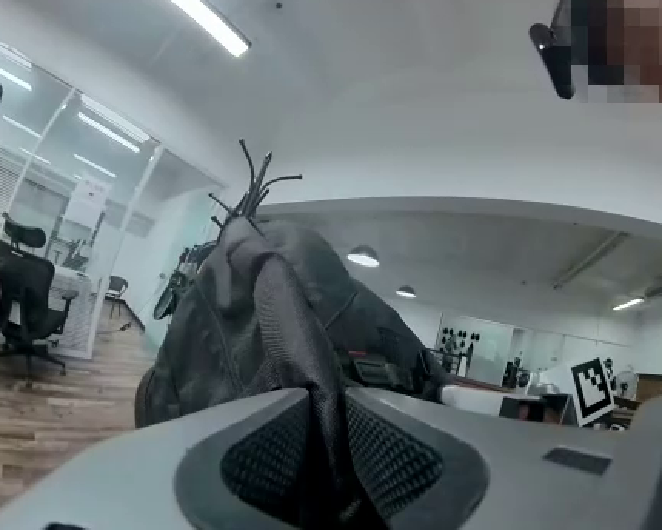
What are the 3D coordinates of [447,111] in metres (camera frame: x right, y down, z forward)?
(1.017, -1.349, 1.720)

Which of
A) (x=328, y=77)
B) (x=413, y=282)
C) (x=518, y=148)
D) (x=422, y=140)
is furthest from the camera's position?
(x=413, y=282)

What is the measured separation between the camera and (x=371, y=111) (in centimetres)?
216.4

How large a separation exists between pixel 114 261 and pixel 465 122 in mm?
3437

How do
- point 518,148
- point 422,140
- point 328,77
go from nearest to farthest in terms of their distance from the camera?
point 518,148, point 422,140, point 328,77

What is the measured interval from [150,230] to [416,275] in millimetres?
4979

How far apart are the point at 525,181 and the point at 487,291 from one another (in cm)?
405.0

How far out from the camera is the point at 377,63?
1.94m

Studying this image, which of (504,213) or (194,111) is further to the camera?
(194,111)

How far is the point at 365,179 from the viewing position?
6.165 ft

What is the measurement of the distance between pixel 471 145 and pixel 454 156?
167mm

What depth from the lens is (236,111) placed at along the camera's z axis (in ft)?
8.31

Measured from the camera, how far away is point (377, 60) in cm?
191.0

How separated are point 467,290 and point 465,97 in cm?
404.0

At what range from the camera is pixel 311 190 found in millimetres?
2176

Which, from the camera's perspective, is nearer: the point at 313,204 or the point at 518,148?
the point at 518,148

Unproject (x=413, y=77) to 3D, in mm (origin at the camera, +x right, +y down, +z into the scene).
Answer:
(856, -1947, 1982)

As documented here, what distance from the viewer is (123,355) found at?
207.5cm

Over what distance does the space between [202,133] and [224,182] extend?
657 millimetres

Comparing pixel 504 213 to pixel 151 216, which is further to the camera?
pixel 151 216

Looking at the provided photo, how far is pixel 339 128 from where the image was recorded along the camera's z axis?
2310 mm

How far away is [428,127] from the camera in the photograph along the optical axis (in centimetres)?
175.8

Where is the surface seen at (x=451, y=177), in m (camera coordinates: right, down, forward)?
(0.857, -0.623, 1.502)
